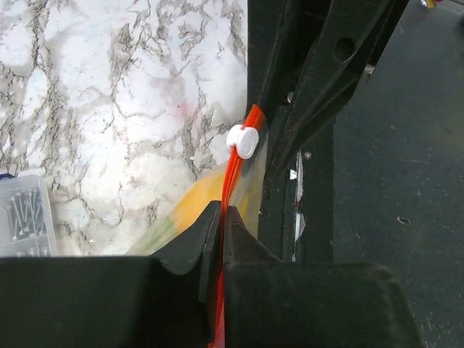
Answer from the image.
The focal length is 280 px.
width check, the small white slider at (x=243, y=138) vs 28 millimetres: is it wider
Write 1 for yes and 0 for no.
0
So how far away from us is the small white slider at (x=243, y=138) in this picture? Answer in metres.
0.138
